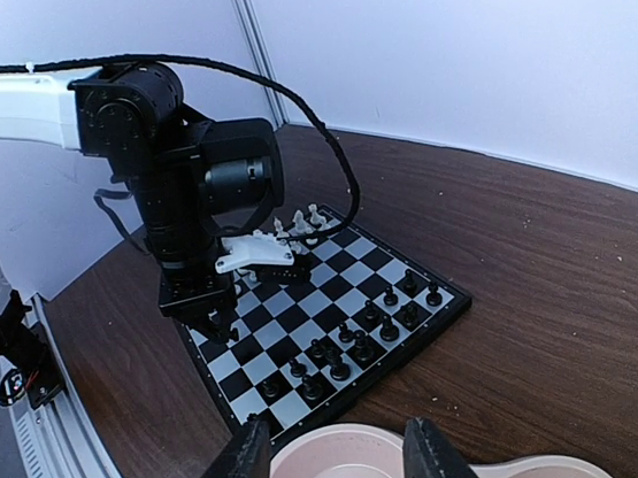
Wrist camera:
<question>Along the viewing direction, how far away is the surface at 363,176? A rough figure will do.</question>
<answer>0.66 m from the camera.</answer>
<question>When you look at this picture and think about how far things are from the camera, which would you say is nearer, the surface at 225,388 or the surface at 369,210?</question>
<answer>The surface at 225,388 is the nearer one.</answer>
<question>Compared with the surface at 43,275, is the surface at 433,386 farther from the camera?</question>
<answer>nope</answer>
